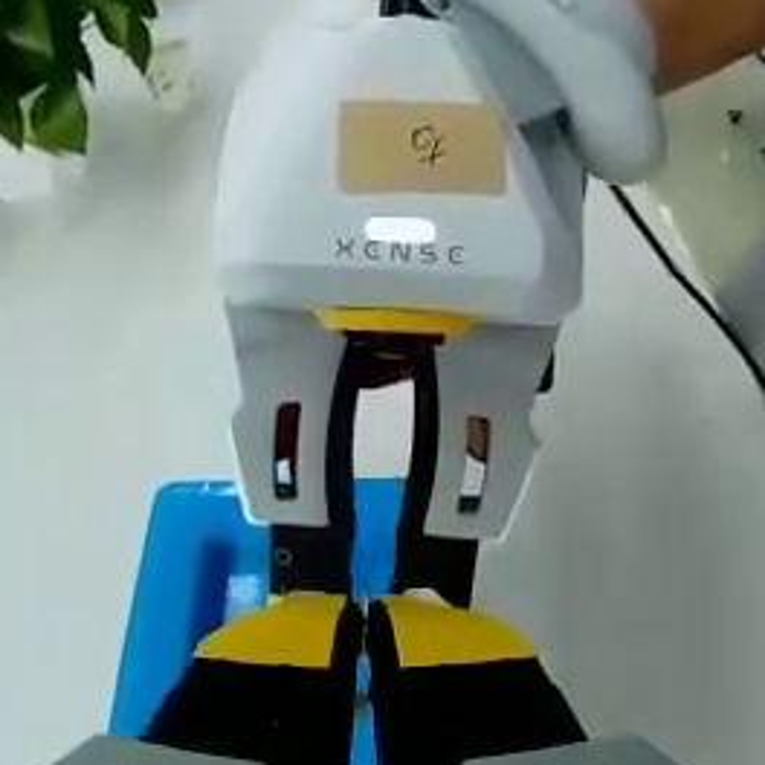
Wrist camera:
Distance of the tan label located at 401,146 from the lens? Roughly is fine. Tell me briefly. In this image, the depth of the tan label located at 401,146 is roughly 9 centimetres.
